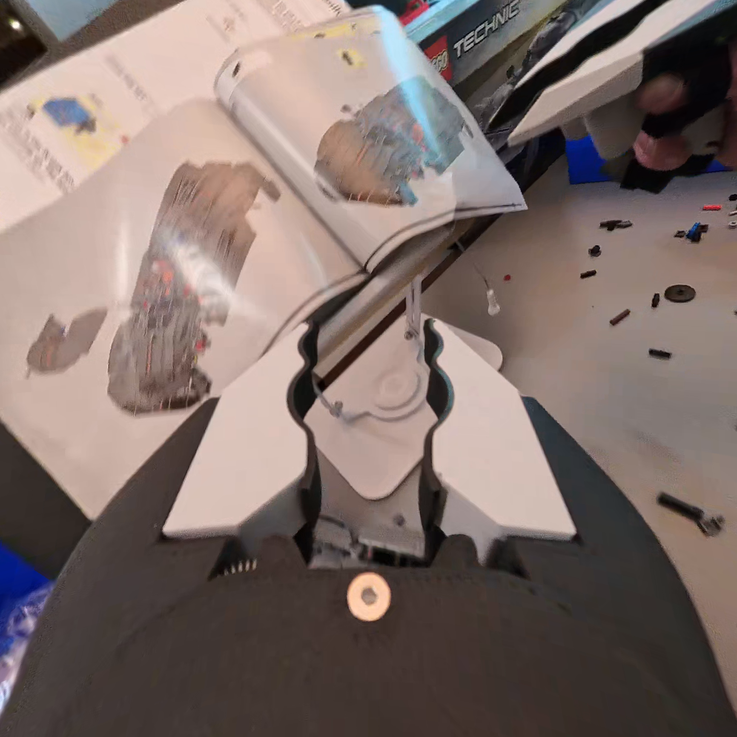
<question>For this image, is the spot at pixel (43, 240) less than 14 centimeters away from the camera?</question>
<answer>No</answer>
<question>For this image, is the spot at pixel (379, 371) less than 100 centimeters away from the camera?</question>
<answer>Yes</answer>
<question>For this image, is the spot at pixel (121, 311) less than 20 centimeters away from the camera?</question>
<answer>No</answer>
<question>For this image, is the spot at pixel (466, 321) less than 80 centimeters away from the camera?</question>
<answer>Yes</answer>
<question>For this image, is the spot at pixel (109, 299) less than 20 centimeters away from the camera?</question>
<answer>No</answer>
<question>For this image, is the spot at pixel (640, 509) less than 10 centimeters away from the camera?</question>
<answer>No</answer>
